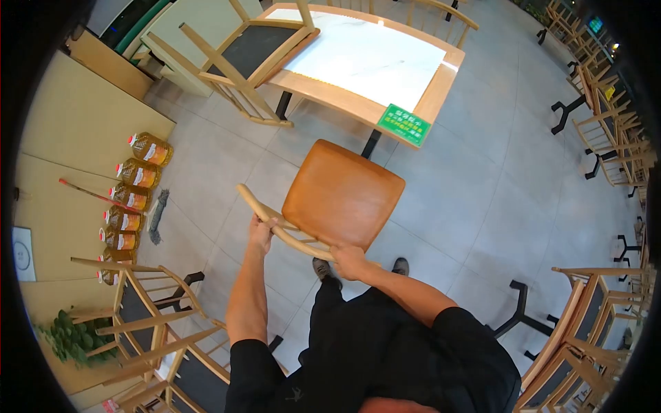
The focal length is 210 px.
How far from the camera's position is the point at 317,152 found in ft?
3.003

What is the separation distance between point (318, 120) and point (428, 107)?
0.992 metres

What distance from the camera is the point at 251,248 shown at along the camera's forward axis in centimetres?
46.3

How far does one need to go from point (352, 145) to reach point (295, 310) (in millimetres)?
1162

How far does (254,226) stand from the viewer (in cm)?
52.5

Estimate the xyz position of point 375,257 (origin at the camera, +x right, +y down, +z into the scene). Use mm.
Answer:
(226, 257, 1275)

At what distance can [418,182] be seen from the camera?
1.283 m

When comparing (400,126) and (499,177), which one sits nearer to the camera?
(400,126)

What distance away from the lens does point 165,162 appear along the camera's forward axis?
1.510m

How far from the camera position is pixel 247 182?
1.436 metres

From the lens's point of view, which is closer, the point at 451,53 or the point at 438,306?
the point at 438,306

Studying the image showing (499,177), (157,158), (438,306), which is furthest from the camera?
(157,158)

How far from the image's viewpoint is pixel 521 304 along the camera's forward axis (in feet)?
3.171

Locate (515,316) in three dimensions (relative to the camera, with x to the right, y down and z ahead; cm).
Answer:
(122.2, 69.9, 95.5)

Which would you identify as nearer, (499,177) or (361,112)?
(361,112)

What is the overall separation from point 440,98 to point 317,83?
43.6 cm

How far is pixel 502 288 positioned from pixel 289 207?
1.565 meters

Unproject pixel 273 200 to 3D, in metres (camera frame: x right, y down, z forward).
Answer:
(-0.464, -0.107, 1.476)

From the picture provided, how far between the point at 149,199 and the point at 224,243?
1.114 m

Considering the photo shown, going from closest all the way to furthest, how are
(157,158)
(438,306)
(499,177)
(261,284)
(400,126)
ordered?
(438,306) < (261,284) < (400,126) < (499,177) < (157,158)

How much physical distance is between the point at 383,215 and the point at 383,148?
0.630m

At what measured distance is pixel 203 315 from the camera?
889 millimetres

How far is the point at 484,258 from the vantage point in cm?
124.7
